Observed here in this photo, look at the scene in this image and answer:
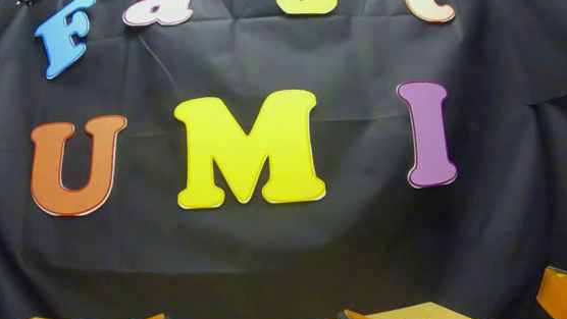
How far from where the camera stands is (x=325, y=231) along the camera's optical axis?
54.0 centimetres

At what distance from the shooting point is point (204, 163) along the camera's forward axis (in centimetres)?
53.0

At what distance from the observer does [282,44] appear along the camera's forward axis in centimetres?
56.7

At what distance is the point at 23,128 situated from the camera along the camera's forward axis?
1.679 ft

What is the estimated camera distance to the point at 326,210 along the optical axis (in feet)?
1.791

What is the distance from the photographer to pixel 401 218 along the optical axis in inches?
21.89

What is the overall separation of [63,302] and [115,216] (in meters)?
0.232

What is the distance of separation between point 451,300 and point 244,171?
50.7 cm

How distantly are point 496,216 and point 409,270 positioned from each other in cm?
22.0

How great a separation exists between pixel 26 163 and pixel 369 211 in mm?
672

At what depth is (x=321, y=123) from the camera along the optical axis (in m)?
0.560

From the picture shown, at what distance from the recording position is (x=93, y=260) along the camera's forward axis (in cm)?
48.4

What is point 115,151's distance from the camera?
53.2 cm

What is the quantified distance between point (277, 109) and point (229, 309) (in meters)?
0.403

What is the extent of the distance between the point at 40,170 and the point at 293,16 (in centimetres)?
59.2

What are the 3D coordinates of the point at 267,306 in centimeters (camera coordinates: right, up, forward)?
(-2.4, -28.8, 51.3)

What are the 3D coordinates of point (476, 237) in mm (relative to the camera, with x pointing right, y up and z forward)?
(389, -166, 552)

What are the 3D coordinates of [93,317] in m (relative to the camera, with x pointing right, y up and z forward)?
(-0.350, -0.328, 0.463)
